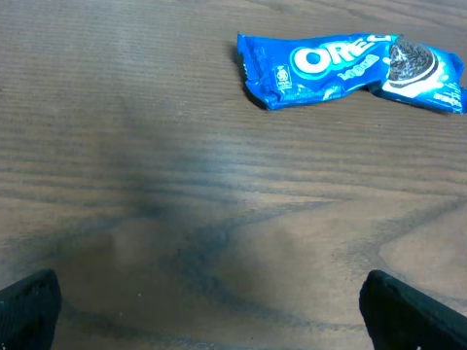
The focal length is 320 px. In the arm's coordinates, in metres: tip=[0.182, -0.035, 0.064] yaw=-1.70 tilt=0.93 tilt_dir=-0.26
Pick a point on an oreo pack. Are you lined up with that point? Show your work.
Oreo pack: pixel (306, 71)
Spot straight below the gripper: (180, 306)
Error right in the picture ≈ 0.077 m
Error up in the picture ≈ 0.149 m
Picture right, in the arm's axes = (cos(yaw), sin(yaw)) = (cos(-1.70), sin(-1.70)) = (-0.129, -0.992)
Picture up, in the arm's axes = (-sin(yaw), cos(yaw)) = (0.992, -0.129)
Move = error right × picture right + error up × picture up = 0.077 × (-0.129, -0.992) + 0.149 × (0.992, -0.129) = (0.138, -0.096) m
Target = tip + move = (0.182, -0.035) + (0.138, -0.096) = (0.320, -0.131) m
Length of the move = √(0.138² + (-0.096)²) = 0.168 m
Lined up (within 0.02 m)? 0.168 ≥ 0.02, so no
